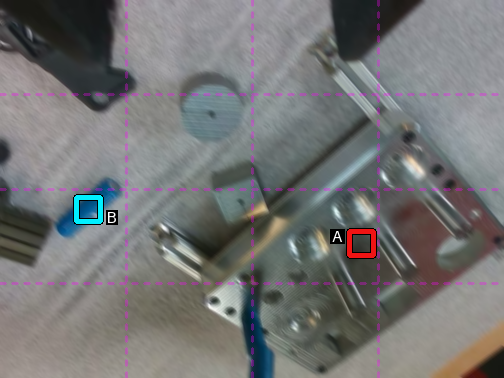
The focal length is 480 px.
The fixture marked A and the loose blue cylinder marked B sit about 24.5 centimetres from each other.
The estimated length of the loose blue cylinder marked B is 6.9 centimetres.
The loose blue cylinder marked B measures 1.8 centimetres across.
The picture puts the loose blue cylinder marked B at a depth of 42.2 centimetres.
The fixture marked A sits 43.6 centimetres from the camera.
